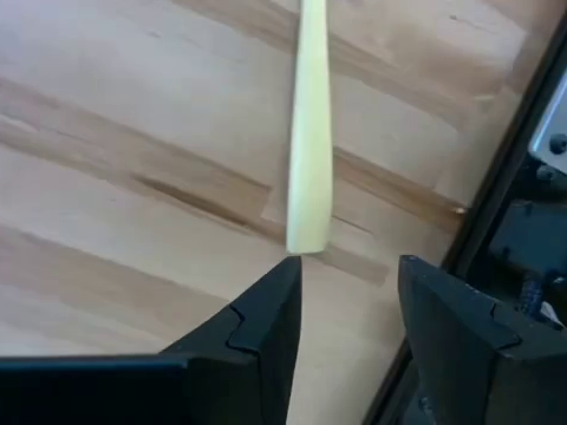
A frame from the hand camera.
**Question:** I need the approach-axis distance from the fingertips to the cream utensil handle at (308, 201). Use inches. Digits only.
**Answer:** 2.8

